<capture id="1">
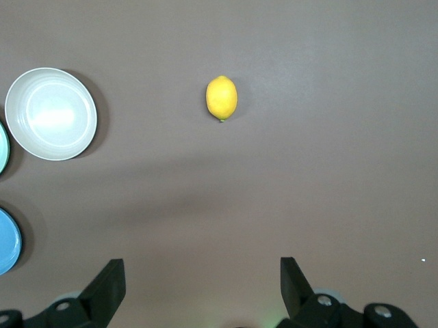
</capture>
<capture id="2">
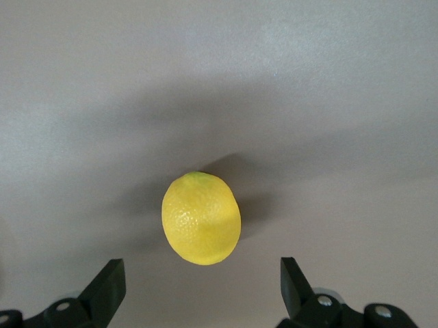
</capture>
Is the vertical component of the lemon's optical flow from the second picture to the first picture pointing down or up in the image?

up

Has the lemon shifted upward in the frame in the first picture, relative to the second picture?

yes

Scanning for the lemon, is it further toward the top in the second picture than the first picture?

no

